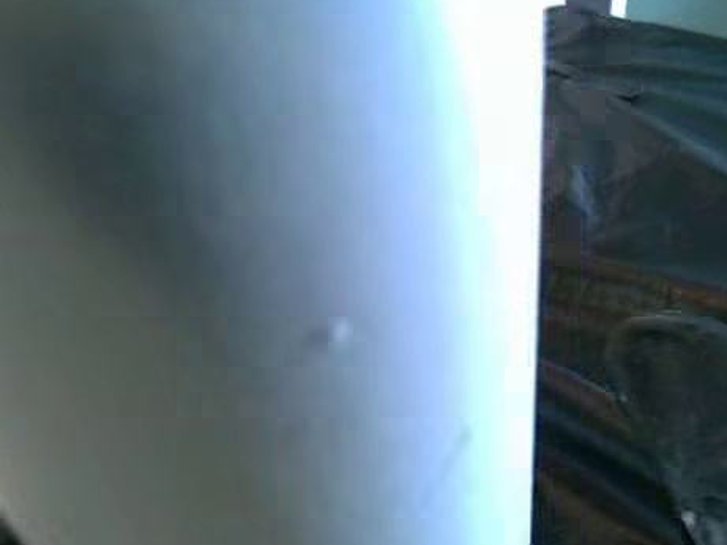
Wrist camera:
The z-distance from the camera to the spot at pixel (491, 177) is 0.054 metres.
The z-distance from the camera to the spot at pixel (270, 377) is 0.047 metres.
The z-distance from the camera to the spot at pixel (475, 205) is 0.052 metres.
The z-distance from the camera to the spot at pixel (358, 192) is 0.045 metres.
